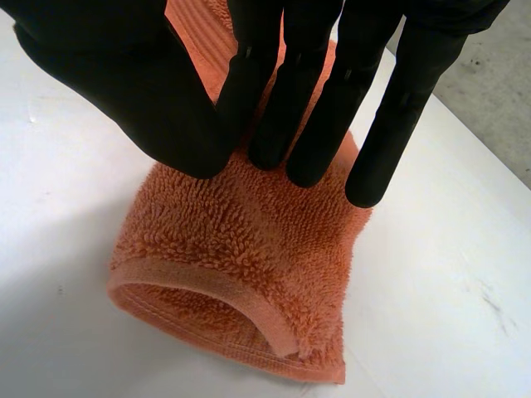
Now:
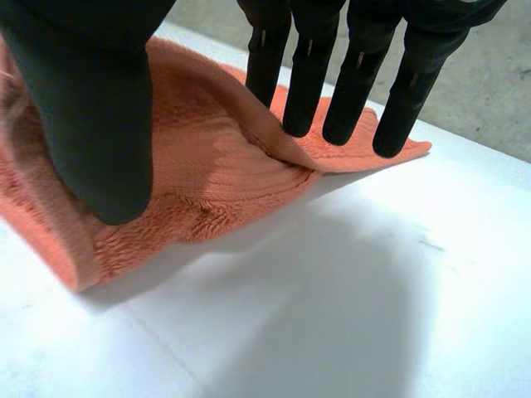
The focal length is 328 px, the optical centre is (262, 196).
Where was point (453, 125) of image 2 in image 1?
[508, 158]
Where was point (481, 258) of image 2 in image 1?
[520, 320]
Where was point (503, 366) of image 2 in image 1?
out of view
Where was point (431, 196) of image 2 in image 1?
[493, 250]
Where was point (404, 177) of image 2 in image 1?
[475, 225]
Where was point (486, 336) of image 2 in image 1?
[517, 384]
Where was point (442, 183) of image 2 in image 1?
[499, 236]
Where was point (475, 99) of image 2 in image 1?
out of view
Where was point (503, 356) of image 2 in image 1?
out of view
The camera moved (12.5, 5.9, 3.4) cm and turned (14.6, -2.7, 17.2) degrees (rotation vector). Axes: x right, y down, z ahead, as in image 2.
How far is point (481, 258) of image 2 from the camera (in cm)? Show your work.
Same point in image 1: (520, 320)
Lens distortion: small
Without the rotation = (520, 320) rotated by (-14.6, 2.7, -17.2) degrees = (620, 331)
Shift in x = 620 - 481 = 139 px
Pixels from centre = 620 - 262 = 358 px
Depth = (focal length * move right - pixels from centre * move ahead) / shift = (328 * 12.5 - 358 * 3.4) / 139 = (4100 - 1217.2) / 139 = 2882.8 / 139 = 20.7 cm
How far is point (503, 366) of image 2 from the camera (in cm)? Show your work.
Same point in image 1: out of view, so can't triangulate
Estimated depth ≈ 14.3 cm
